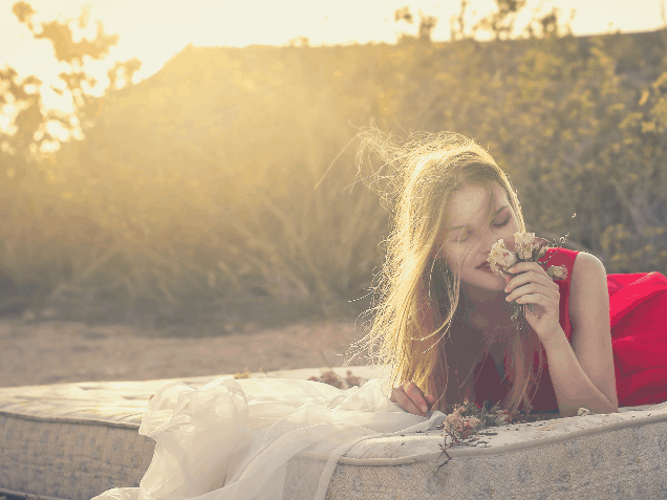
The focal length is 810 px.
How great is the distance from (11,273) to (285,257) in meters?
3.93

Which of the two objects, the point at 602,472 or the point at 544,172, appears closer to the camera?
the point at 602,472

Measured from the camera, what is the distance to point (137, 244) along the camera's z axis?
9.28m

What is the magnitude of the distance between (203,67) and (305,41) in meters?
1.08

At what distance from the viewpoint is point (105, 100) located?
8.38 metres

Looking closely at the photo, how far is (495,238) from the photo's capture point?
8.58ft

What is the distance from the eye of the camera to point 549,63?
8.39 m

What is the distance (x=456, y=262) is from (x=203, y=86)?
5993mm

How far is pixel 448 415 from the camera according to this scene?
241 centimetres

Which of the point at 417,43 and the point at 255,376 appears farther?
the point at 417,43

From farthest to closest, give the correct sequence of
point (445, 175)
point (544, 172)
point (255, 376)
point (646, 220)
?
point (544, 172) → point (646, 220) → point (255, 376) → point (445, 175)

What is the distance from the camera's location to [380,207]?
8410mm

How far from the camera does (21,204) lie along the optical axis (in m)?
10.2

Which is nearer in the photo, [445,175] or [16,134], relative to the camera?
[445,175]

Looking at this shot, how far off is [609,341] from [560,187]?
5074mm

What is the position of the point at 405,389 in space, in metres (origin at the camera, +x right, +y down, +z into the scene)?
(0.24, 0.47, 2.70)

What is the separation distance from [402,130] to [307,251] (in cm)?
157

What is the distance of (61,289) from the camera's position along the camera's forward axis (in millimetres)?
10017

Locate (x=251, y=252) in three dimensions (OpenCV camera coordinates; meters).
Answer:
(-0.90, 0.03, 9.04)

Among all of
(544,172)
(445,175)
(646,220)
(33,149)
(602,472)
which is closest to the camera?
(602,472)

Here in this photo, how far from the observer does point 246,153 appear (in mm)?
8333

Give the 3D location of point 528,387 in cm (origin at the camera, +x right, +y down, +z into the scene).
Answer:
(66, 46, 269)

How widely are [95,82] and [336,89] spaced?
239 centimetres
